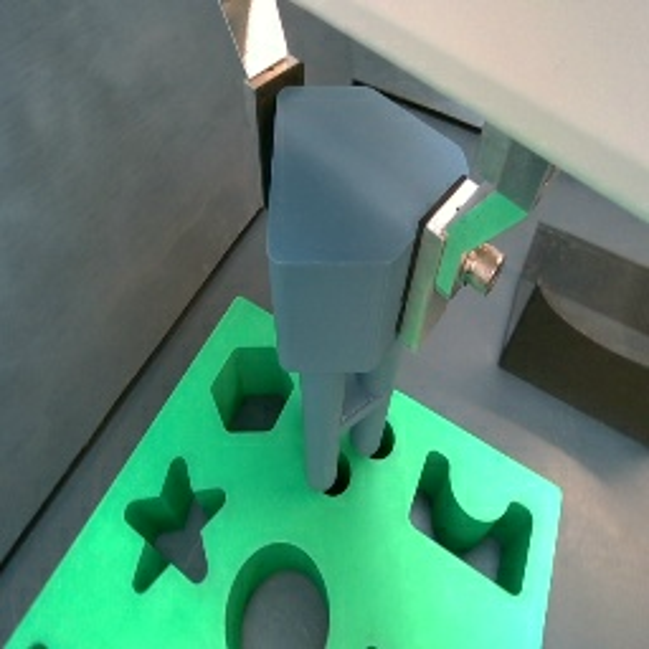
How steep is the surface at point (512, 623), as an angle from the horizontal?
About 0 degrees.
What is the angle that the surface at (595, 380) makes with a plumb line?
About 0 degrees.
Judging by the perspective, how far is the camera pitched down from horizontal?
About 53 degrees.
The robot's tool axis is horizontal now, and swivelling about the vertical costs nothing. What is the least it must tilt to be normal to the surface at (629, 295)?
About 47 degrees.
